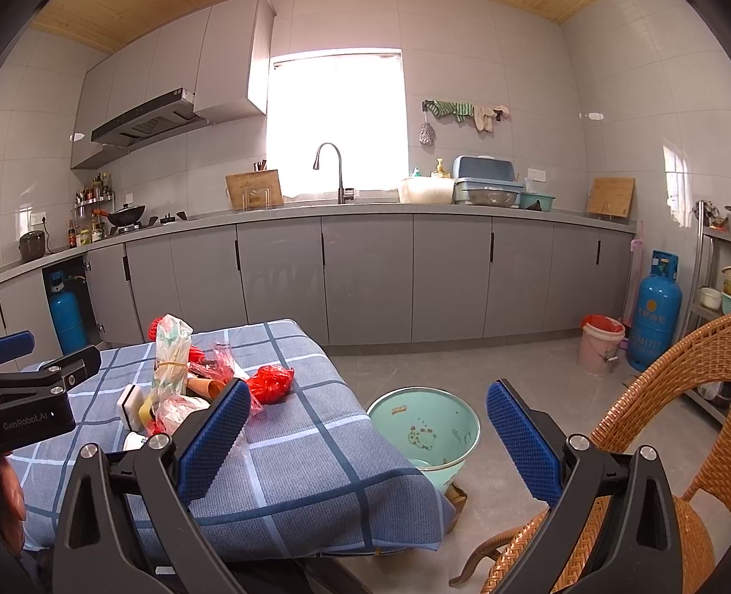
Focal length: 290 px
Estimate the distance that separates the spot at x=257, y=64 and the pale green bin at pixel x=424, y=434.
[A] 1.42m
[B] 2.07m
=> B
distance camera the spot at x=341, y=210
[A] 1.28m
[B] 2.53m
[C] 1.80m
[D] 3.56m
=> A
Judging by depth only, is the spot at x=213, y=508 nearer to the viewer than the pale green bin at pixel x=424, y=434?
[A] Yes
[B] No
=> A
From where this photo was taken, how far away is the spot at x=257, y=64?
[A] 0.61m
[B] 1.30m
=> B
